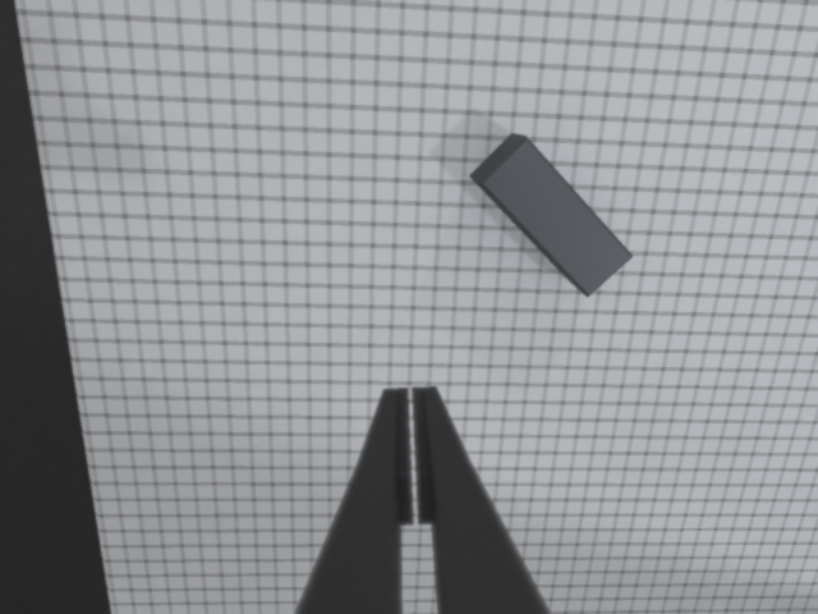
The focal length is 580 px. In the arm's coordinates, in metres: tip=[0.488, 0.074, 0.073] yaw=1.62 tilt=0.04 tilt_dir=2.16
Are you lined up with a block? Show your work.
Block: pixel (551, 214)
Where the gripper would land: (394, 268)
Offset right in the image ≈ 0.058 m
Offset up in the image ≈ 0.024 m
Image right, in the arm's axes = (cos(yaw), sin(yaw)) = (cos(1.62), sin(1.62)) = (-0.049, 0.999)
Image up, in the arm's axes = (-sin(yaw), cos(yaw)) = (-0.999, -0.049)
Move = offset right × image right + offset up × image up = 0.058 × (-0.049, 0.999) + 0.024 × (-0.999, -0.049) = (-0.027, 0.057) m
New position = tip + move = (0.488, 0.074) + (-0.027, 0.057) = (0.461, 0.131) m
Length of the move = √((-0.027)² + 0.057²) = 0.063 m
Lined up (within 0.02 m)? 0.063 ≥ 0.02, so no
